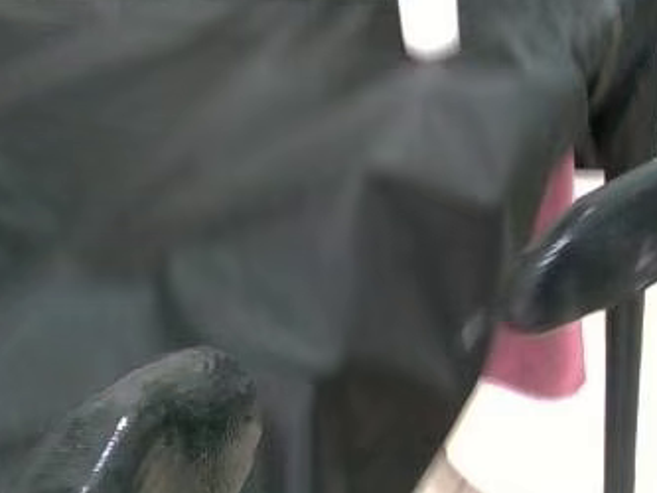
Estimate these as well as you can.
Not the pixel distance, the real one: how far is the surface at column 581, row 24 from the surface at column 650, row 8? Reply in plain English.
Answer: Just about 94 mm.
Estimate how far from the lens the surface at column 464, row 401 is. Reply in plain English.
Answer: That's 232 mm.
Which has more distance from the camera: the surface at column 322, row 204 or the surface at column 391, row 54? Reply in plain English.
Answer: The surface at column 391, row 54 sits farther back.
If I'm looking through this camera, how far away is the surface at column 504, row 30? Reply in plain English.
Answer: It's about 361 mm away.
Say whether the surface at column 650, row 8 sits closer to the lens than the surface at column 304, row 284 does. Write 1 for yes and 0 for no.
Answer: 0
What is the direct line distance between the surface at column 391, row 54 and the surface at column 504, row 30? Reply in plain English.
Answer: It comes to 54 mm.
